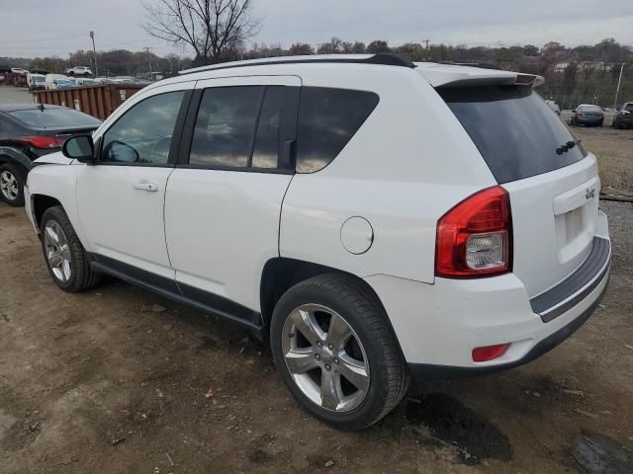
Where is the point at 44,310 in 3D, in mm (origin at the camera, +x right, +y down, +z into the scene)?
(-2317, 627, 4203)

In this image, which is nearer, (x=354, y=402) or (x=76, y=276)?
(x=354, y=402)

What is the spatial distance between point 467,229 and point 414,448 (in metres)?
1.23

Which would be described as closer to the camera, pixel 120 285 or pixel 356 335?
pixel 356 335

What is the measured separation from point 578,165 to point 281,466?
218 cm

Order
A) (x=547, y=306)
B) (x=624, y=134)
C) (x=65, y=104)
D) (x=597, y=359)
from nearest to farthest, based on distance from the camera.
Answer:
(x=547, y=306), (x=597, y=359), (x=65, y=104), (x=624, y=134)

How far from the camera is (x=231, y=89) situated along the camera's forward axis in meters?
2.96

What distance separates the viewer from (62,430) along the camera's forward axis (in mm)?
2717

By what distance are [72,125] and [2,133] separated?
43.8 inches

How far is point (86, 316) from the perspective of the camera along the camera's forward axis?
4.09 metres

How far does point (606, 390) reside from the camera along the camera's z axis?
3025 millimetres

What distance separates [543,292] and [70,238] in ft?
12.1

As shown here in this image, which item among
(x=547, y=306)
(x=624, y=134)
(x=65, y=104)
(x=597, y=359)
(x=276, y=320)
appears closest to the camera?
(x=547, y=306)

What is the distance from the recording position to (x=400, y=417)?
2.77 meters

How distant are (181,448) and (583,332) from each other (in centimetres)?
297

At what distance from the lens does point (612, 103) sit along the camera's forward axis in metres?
52.1

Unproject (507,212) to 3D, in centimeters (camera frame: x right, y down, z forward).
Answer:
(79, -10, 205)

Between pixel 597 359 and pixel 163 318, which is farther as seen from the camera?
pixel 163 318

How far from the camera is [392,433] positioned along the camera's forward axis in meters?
2.64

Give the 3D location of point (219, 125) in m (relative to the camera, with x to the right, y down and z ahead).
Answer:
(-0.59, -0.68, 3.01)

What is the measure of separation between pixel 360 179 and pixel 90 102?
13.7 metres

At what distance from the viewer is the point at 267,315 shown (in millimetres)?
2902

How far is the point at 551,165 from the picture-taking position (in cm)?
242
